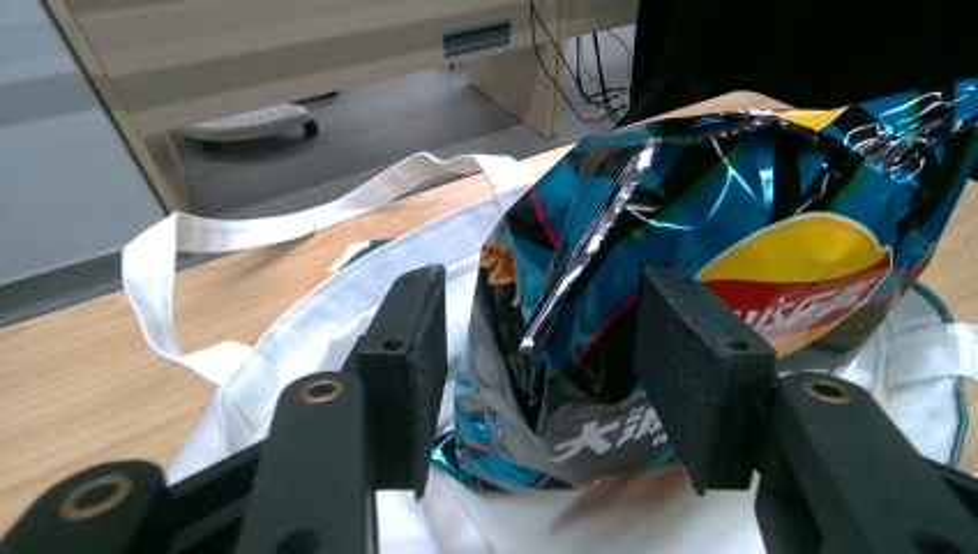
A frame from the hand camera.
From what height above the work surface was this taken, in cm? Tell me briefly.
It's 23.8 cm up.
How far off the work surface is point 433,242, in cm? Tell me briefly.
Its height is 6.7 cm.
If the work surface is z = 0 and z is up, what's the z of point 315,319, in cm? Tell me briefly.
It's 6.0 cm up.
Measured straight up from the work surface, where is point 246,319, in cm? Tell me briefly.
Its height is 0.0 cm.
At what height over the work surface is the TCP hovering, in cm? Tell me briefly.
The tips are 15.7 cm up.
